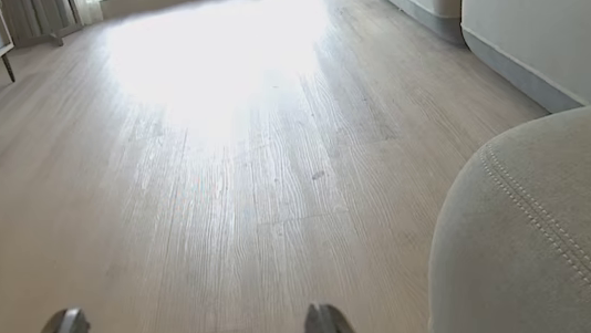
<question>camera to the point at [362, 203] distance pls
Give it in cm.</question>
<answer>111.8 centimetres</answer>
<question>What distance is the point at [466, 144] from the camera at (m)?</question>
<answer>1.276 metres</answer>
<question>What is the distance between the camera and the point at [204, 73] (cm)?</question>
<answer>211.9 centimetres</answer>
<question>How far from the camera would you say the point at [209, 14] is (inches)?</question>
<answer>124.4 inches</answer>
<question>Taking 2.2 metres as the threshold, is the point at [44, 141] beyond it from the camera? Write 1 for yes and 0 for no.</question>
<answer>0</answer>
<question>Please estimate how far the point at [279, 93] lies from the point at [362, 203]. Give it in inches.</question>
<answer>29.7 inches</answer>
